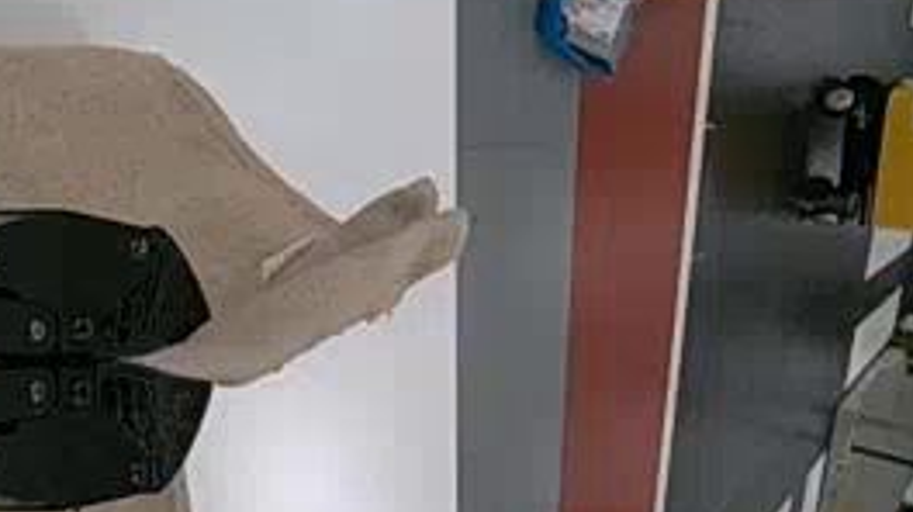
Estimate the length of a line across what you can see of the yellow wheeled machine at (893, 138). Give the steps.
Real size ≈ 71.3 cm
Opposite edges: (884, 226), (900, 81)
Size in the image = √((900 - 884)² + (226 - 81)²) = 146 px
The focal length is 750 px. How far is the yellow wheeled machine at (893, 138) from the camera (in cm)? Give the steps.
Distance = focal length × real size / size in the image = 750 × 71.3 / 146 = 366.3 cm
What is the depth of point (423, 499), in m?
0.59
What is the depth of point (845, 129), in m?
4.00
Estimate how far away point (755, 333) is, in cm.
386.1
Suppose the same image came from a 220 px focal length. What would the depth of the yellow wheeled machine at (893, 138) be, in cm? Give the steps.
Distance = focal length × real size / size in the image = 220 × 71.3 / 146 = 107.4 cm
